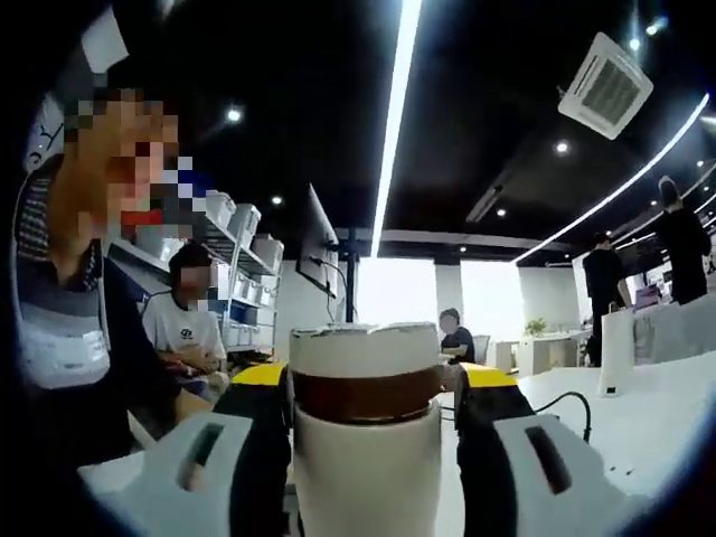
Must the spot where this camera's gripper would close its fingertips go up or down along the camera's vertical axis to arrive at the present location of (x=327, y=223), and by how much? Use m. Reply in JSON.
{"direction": "up", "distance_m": 0.228}

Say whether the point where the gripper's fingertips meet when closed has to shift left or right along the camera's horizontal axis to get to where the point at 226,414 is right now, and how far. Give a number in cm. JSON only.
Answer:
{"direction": "left", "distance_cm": 6.1}

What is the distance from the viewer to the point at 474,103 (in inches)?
69.50

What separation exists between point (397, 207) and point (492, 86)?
238.6 cm

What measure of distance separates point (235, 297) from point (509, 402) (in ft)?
8.308

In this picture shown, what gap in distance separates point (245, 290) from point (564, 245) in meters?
6.372

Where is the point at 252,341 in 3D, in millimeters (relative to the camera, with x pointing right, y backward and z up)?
(-1423, -2483, -976)

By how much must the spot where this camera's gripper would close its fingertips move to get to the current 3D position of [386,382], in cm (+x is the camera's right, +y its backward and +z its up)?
(-0.6, 5.7, 1.5)

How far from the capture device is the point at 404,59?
3.788 feet

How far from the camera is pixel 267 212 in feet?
12.249

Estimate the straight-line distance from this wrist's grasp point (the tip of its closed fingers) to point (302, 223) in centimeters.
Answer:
73.5

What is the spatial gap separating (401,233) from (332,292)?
11.122ft

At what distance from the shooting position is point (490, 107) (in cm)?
176.9

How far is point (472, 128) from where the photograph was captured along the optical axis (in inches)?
81.44

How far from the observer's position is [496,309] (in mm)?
4468

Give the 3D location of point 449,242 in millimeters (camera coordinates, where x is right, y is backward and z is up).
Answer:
(1489, -4298, 355)

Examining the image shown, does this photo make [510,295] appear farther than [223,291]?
Yes

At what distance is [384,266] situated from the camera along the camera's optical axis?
4762mm

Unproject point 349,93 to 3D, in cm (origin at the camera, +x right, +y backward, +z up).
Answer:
(-19.3, -179.9, 156.1)

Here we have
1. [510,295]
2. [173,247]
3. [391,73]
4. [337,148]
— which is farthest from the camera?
[510,295]

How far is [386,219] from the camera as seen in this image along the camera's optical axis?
4050 mm

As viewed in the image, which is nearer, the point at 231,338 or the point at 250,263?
the point at 231,338

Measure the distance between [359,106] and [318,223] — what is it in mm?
1687

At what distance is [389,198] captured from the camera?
11.378 ft

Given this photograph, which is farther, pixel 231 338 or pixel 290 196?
pixel 290 196

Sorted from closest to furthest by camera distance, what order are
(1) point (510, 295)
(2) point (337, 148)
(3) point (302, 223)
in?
(3) point (302, 223) → (2) point (337, 148) → (1) point (510, 295)

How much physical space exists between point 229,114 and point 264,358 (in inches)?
116.78
